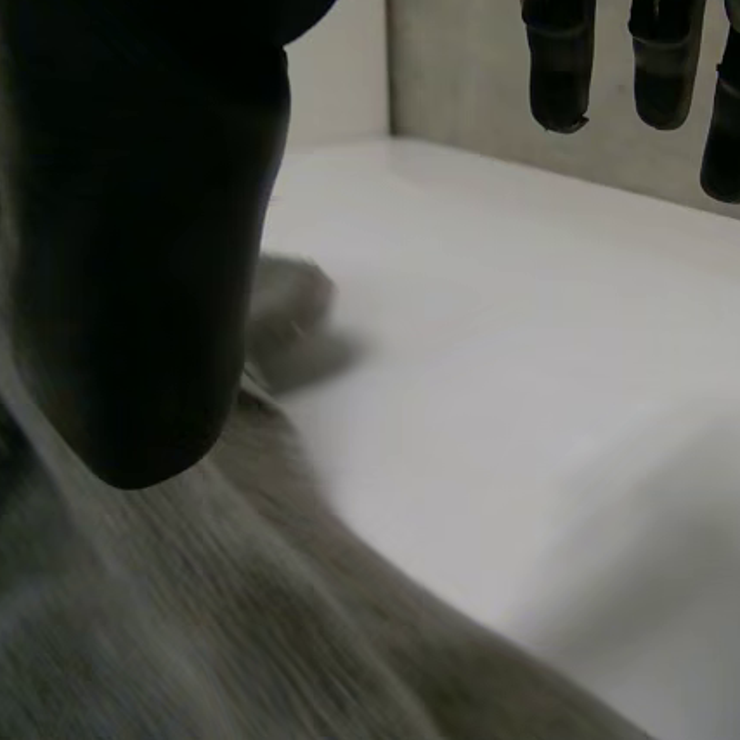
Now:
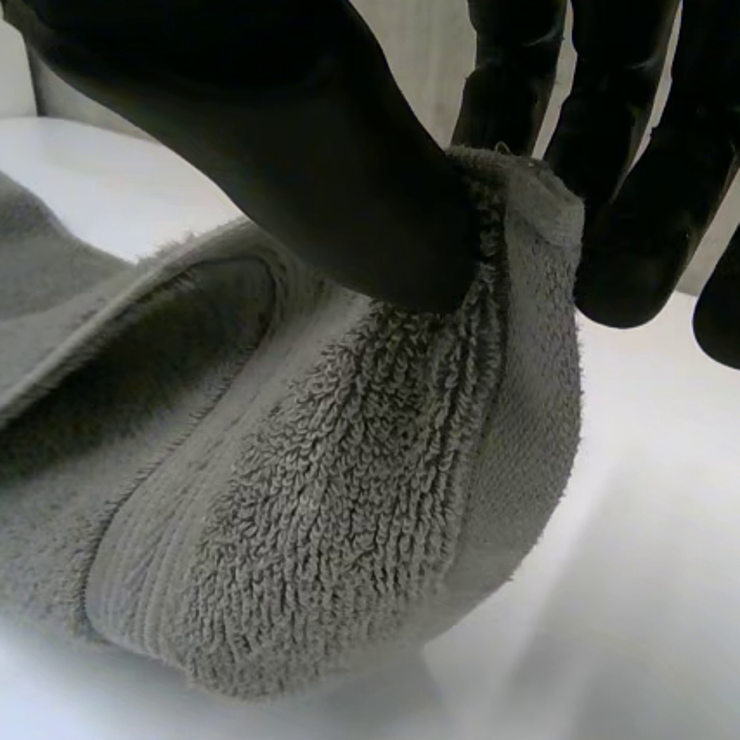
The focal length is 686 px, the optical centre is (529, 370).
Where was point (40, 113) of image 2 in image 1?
[393, 132]
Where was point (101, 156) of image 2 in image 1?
[448, 172]
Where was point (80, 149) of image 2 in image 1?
[429, 166]
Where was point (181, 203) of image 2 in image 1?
[533, 218]
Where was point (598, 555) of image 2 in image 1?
out of view
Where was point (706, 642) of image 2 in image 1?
out of view
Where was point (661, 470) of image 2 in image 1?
out of view
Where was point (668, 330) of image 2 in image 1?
out of view
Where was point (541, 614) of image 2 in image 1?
out of view
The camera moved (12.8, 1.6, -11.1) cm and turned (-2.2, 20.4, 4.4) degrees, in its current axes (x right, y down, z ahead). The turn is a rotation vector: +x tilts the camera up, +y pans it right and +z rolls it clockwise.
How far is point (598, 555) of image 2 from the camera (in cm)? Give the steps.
In image 1: out of view, so can't triangulate
Depth by eye ≈ 34.6 cm
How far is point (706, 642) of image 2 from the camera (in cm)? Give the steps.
In image 1: out of view, so can't triangulate
Depth by eye ≈ 30.7 cm
